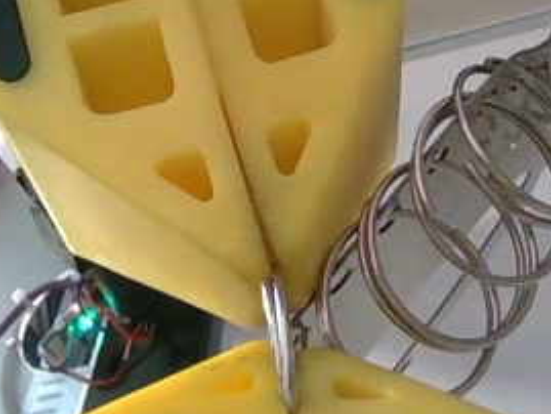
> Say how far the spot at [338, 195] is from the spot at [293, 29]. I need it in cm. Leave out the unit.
2.2
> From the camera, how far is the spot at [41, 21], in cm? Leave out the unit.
9.0
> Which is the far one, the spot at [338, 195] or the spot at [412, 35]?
spot at [412, 35]
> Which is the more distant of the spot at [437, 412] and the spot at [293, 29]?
spot at [293, 29]
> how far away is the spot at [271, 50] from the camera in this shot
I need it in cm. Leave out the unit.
9.8
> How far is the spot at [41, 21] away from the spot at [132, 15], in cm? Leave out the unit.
1.0
